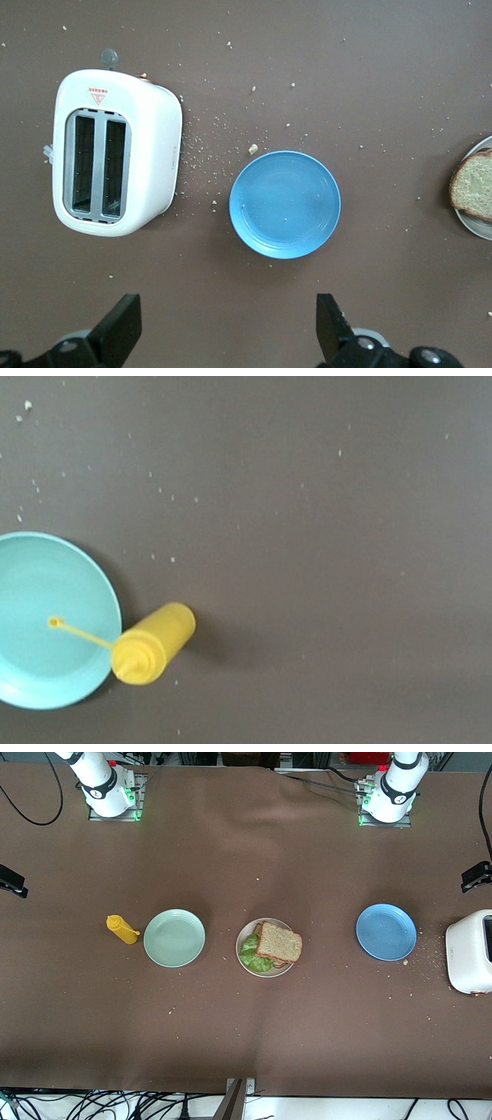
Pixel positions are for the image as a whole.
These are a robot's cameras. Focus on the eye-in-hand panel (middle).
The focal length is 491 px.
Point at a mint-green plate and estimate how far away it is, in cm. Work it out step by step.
Location: (29, 622)
Endpoints: (7, 704), (56, 537)
Apparent size = sqrt((56 - 7)^2 + (704 - 537)^2) = 174 px
True size ≈ 20.1 cm
Distance = focal length * true size / apparent size = 491 * 20.1 / 174 = 56.7 cm
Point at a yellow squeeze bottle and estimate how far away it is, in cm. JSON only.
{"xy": [152, 646], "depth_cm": 41.5}
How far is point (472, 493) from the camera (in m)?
0.52
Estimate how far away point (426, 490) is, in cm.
52.6
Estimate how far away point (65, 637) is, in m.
0.56
